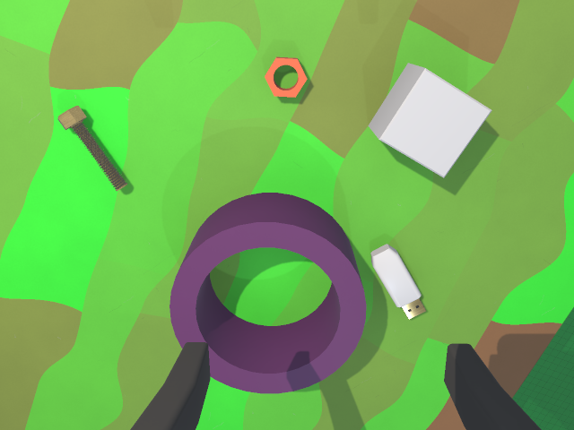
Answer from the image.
Who's closer to the camera, the cube at pixel (428, 119) or the plug at pixel (397, 280)?
A: the cube
B: the plug
A
I want to know how far the nut at pixel (282, 90) is from the camera.
A: 16 cm
B: 27 cm
C: 76 cm
D: 45 cm
B
Relative to the camera, is the surface at (11, 279) nearer than the surface at (415, 99)?
A: Yes
B: No
B
I need the actual distance from the nut at pixel (282, 90) to the bolt at pixel (82, 132), not the on-screen one.
A: 16 cm
B: 8 cm
C: 23 cm
D: 11 cm
D
In this image, which is closer: the bolt at pixel (82, 132) or the surface at (416, 92)?
A: the bolt at pixel (82, 132)
B: the surface at (416, 92)
B
